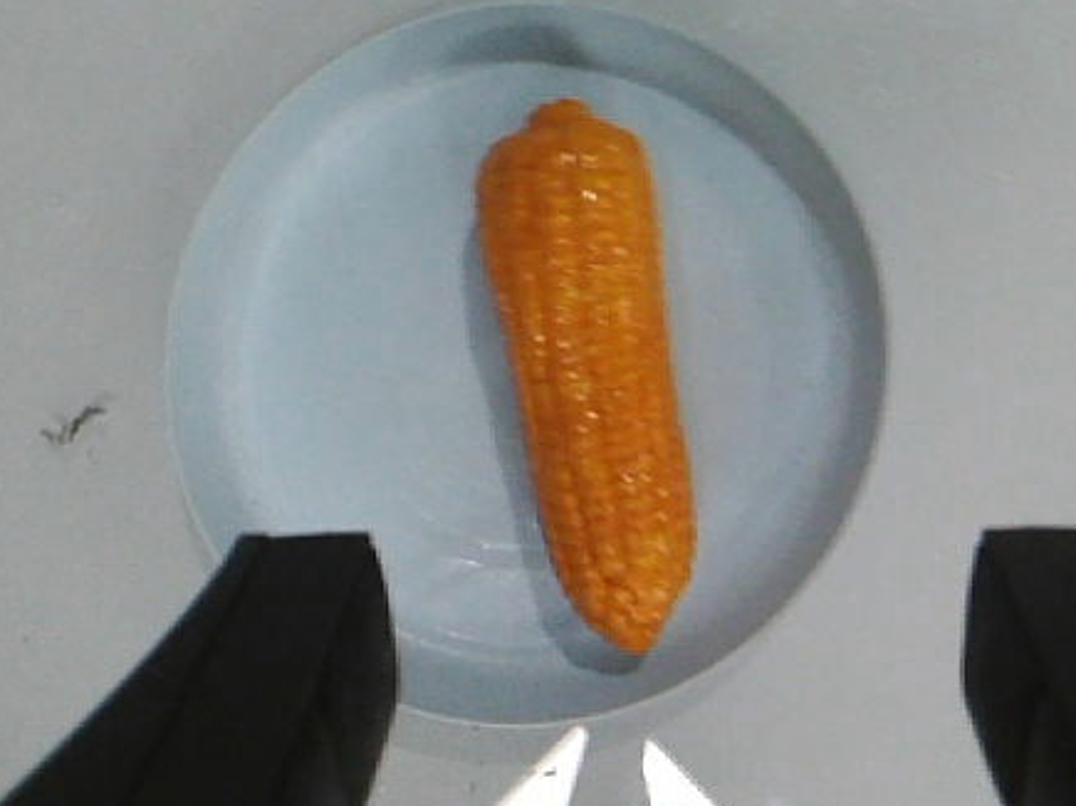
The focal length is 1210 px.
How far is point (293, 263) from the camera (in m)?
0.324
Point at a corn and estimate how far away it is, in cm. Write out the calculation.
Location: (567, 208)
Endpoints: (554, 103), (621, 645)
Span in the image = √((621 - 554)² + (645 - 103)²) = 546 px
Real span ≈ 13.2 cm
Depth = focal length × real span / span in the image = 1210 × 13.2 / 546 = 29.3 cm
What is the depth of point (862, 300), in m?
0.316
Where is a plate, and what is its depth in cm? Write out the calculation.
Location: (342, 399)
Endpoints: (255, 129), (806, 578)
Span in the image = √((806 - 255)² + (578 - 129)²) = 711 px
Real span ≈ 18.4 cm
Depth = focal length × real span / span in the image = 1210 × 18.4 / 711 = 31.3 cm
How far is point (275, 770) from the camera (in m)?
0.080
